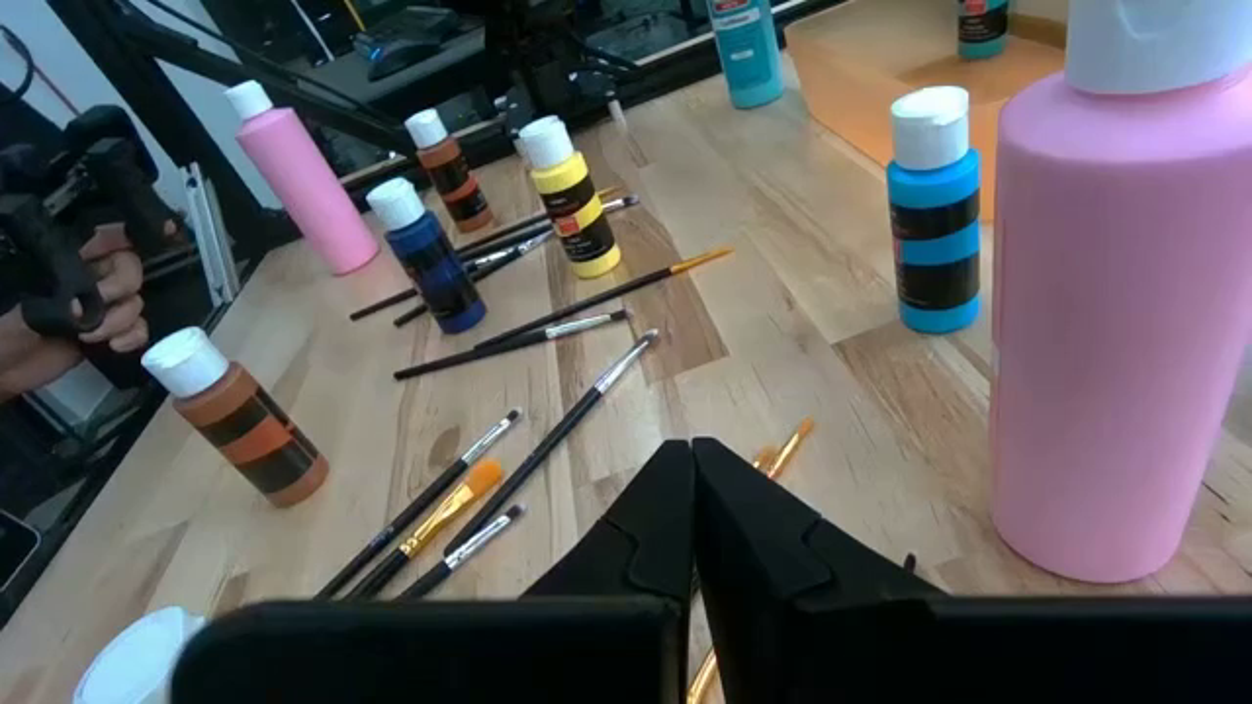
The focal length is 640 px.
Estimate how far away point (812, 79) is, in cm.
46.7
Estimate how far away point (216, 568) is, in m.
0.314
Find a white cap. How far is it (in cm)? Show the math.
Location: (932, 110)
Endpoints: (930, 87), (930, 169)
Apparent size = 169 - 87 = 82 px
True size ≈ 3.1 cm
Distance from the camera = focal length * true size / apparent size = 640 * 3.1 / 82 = 24.2 cm
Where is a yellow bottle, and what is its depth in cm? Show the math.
Location: (558, 165)
Endpoints: (538, 119), (600, 273)
Apparent size = sqrt((600 - 538)^2 + (273 - 119)^2) = 166 px
True size ≈ 10.0 cm
Distance from the camera = focal length * true size / apparent size = 640 * 10.0 / 166 = 38.6 cm
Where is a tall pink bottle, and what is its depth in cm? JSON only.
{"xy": [1123, 173], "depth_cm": 11.5}
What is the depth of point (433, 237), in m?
0.385
